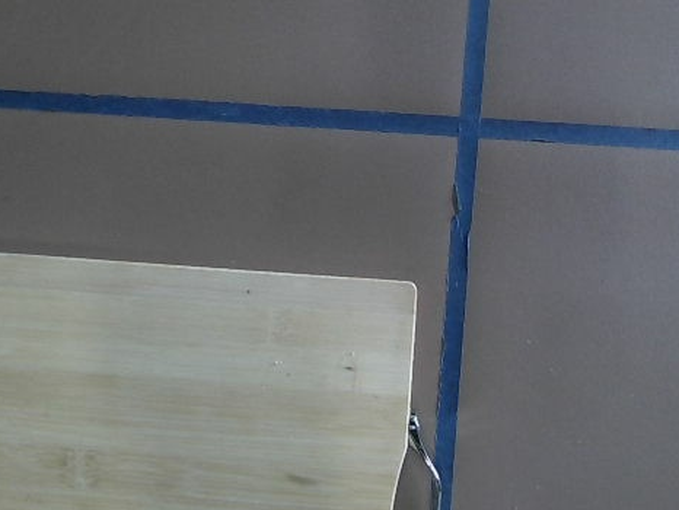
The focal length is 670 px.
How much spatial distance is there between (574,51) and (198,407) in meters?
0.256

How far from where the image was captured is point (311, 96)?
0.346 meters

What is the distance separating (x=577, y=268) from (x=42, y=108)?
28.4 centimetres

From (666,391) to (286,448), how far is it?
7.52 inches

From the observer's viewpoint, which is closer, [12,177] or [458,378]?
[458,378]

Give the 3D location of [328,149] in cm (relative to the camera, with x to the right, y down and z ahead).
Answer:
(-0.5, -5.3, 34.5)

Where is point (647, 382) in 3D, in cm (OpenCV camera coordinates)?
(15.4, 6.4, 32.5)

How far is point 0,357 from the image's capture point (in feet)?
1.121

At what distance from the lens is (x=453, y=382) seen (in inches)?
13.16

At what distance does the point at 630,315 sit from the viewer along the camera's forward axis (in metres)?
0.327

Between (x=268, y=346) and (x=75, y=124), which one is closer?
(x=268, y=346)

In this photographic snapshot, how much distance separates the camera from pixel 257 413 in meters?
0.328

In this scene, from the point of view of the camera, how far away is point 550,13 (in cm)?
33.5

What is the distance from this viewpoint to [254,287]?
33.2 centimetres

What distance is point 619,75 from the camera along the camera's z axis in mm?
331

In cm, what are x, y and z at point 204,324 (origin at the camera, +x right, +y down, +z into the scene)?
(-6.5, 3.4, 33.3)

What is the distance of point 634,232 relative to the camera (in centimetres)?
32.8

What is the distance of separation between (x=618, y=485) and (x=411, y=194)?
18.0cm

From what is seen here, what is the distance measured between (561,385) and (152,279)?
0.210 metres

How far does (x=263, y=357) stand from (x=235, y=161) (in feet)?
0.331

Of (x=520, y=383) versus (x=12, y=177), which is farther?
(x=12, y=177)
